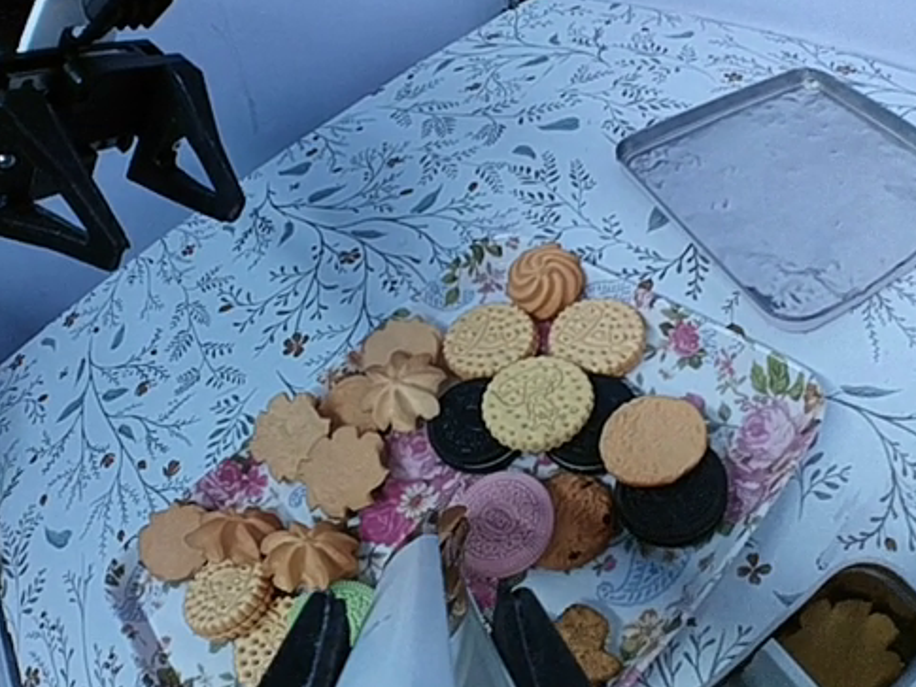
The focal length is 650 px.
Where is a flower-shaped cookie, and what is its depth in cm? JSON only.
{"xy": [305, 555], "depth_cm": 24.5}
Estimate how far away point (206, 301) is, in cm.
44.5
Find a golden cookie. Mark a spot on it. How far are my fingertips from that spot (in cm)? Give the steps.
Where the fingertips would meet: at (422, 616), depth ≈ 9.3 cm
Golden cookie: at (539, 399), depth ≈ 26.7 cm
Ahead = object depth - fingertip depth = 26.7 - 9.3 = 17.4 cm
Right of the fingertips ≈ 5.1 cm
Down from the fingertips ≈ -0.5 cm
Distance = sqrt(ahead^2 + right^2 + down^2) = sqrt(17.4^2 + 5.1^2 + (-0.5)^2) = 18.1 cm
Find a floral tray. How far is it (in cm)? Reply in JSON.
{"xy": [758, 399], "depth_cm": 25.1}
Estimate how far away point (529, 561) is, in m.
0.23
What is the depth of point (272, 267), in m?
0.45
